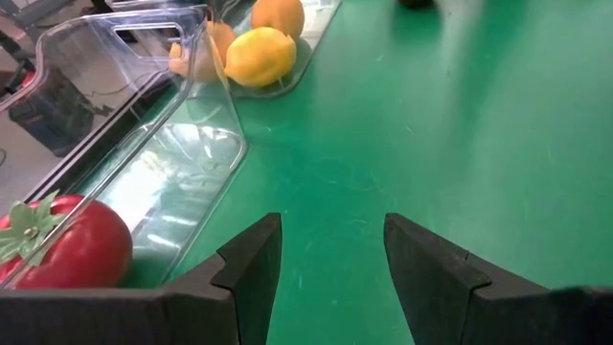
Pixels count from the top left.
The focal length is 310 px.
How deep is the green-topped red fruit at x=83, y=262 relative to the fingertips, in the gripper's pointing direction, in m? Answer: 0.042
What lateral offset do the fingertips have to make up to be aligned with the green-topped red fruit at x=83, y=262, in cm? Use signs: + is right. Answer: -13.1
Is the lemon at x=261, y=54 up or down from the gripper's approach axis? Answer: up
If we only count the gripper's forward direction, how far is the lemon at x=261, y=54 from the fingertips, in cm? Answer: 21.0
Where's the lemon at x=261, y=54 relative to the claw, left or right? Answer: left
